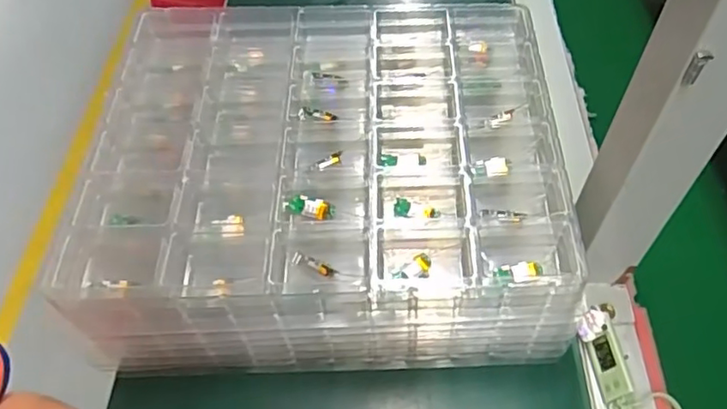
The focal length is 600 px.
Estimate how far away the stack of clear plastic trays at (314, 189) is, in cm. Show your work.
Edges: (45, 274), (586, 274)
True span ≈ 38.3 cm
Apparent span = 586 - 45 = 541 px
Distance from the camera = focal length · true span / apparent span = 600 · 38.3 / 541 = 42.5 cm
